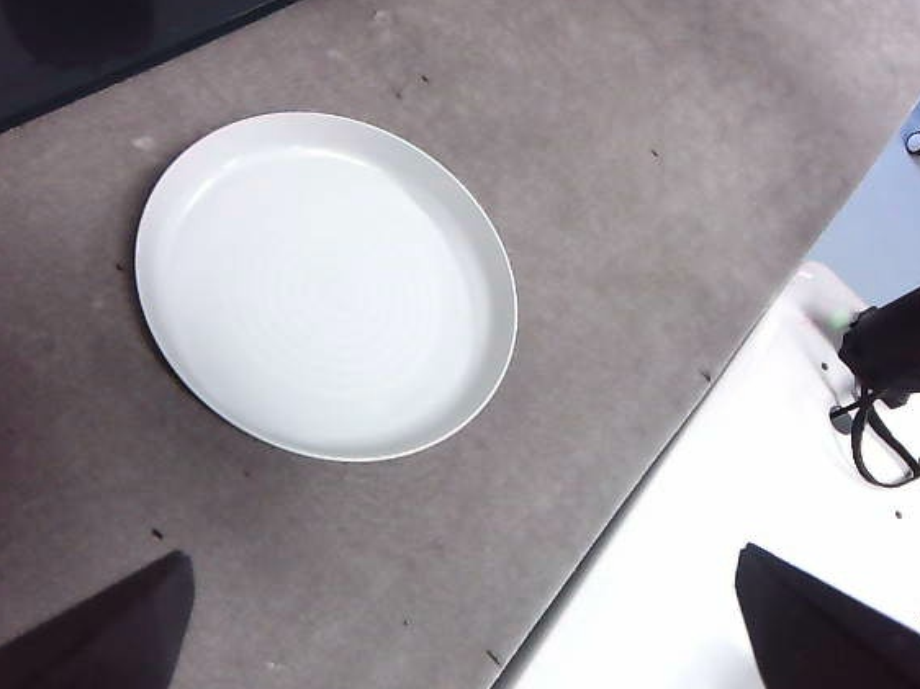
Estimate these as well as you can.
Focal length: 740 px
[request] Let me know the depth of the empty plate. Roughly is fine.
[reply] around 0.38 m
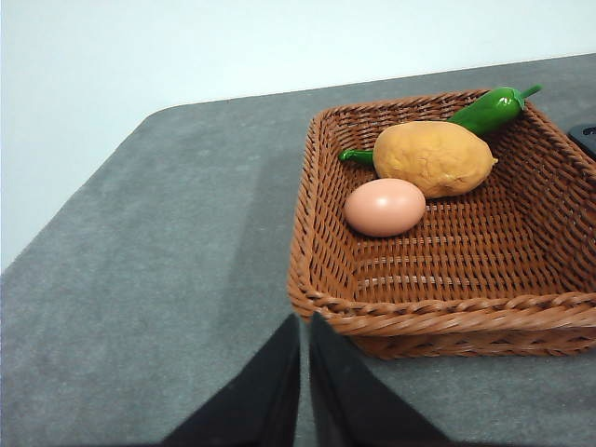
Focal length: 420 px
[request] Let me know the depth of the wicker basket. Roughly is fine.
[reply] around 0.25 m
